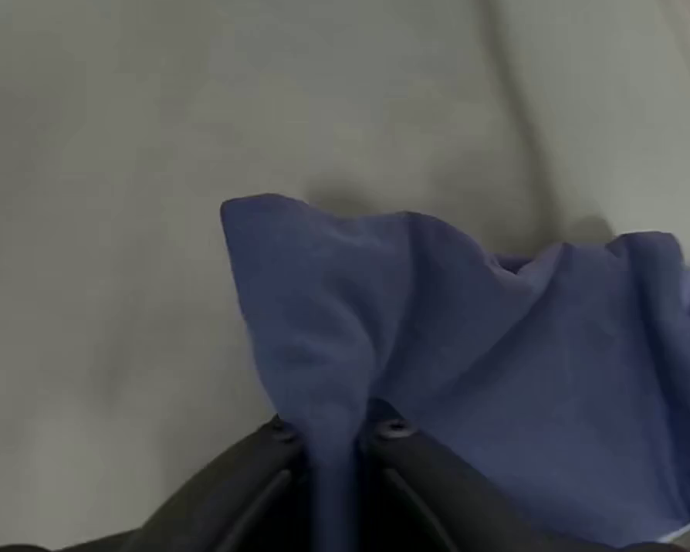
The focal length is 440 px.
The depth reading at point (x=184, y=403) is 12.9 cm.
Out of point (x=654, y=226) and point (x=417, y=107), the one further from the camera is point (x=654, y=226).
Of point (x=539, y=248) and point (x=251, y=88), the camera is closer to point (x=251, y=88).
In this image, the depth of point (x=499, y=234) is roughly 18.9 cm.
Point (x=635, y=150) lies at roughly 26.0 cm from the camera.
